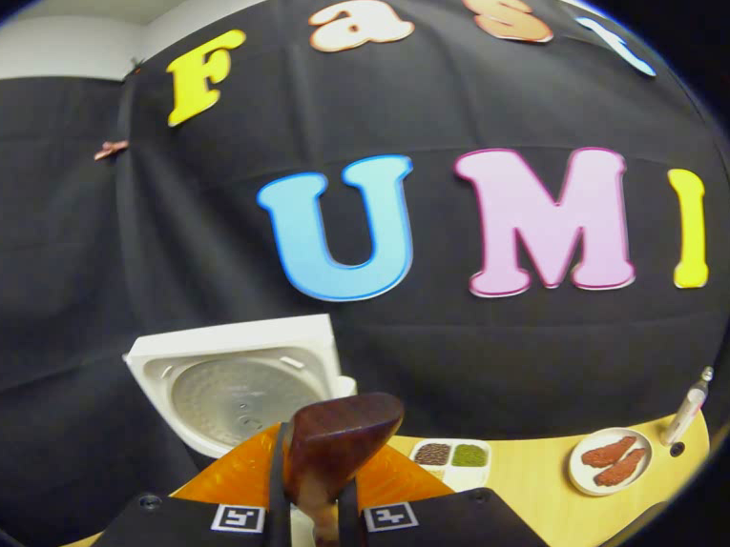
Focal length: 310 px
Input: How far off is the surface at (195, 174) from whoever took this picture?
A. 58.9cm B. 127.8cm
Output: A.
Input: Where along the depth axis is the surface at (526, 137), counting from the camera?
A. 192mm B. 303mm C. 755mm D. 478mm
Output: D.
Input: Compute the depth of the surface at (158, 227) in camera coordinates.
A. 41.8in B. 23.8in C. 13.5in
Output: B.
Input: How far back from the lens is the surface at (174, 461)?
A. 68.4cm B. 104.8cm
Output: A.
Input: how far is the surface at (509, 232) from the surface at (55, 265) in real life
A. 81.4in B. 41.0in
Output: B.
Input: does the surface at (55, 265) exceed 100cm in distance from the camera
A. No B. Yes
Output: A.
